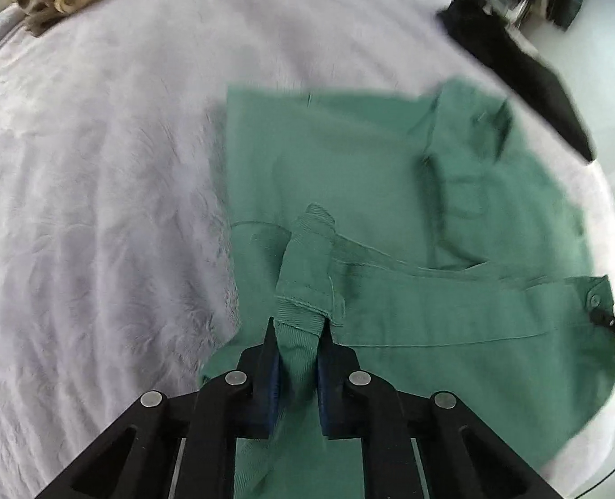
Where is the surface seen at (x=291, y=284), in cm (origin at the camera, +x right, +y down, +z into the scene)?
(-0.6, 1.3, 10.5)

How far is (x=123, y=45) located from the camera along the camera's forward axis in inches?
8.01

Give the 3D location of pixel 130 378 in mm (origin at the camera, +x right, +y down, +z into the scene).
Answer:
(-116, 87, 142)

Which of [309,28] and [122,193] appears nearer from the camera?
[122,193]

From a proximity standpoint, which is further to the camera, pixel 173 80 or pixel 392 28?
pixel 392 28

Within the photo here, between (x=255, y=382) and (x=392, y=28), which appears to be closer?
(x=255, y=382)

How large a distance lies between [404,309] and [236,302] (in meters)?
0.112

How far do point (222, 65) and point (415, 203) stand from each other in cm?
21.6

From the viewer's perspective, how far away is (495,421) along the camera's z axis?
16.3 cm

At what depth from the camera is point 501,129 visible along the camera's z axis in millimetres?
257

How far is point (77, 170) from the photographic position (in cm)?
16.7

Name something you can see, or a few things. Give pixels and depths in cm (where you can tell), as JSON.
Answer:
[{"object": "black garment", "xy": [520, 65]}, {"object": "green shirt", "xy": [386, 181], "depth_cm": 20.8}, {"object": "bed", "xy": [72, 216], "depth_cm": 15.9}]

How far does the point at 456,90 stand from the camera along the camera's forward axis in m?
0.251

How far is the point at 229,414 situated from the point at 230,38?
12.59 inches

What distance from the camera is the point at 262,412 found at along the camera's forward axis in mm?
67

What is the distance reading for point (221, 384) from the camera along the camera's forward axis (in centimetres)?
7.2

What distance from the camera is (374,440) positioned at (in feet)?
0.174

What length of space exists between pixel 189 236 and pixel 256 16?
0.915 feet
